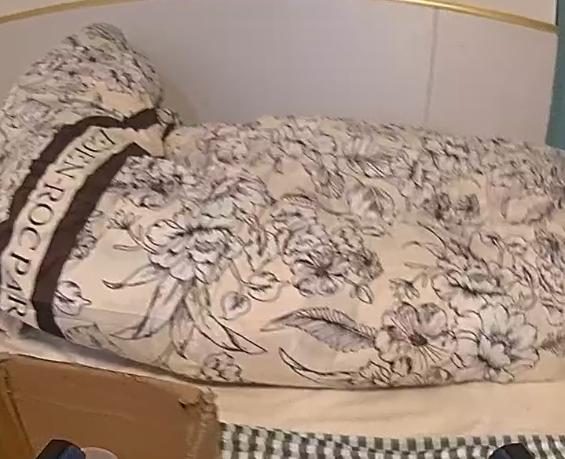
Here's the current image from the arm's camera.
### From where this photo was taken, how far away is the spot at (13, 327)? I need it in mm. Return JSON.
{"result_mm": 668}

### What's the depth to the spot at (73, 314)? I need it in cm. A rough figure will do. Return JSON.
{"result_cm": 56}

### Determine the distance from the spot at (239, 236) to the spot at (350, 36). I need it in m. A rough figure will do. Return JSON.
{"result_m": 0.80}

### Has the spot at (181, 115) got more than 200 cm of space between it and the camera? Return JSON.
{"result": false}

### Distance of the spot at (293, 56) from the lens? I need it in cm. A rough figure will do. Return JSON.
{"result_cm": 122}

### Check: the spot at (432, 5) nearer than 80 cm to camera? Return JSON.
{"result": false}

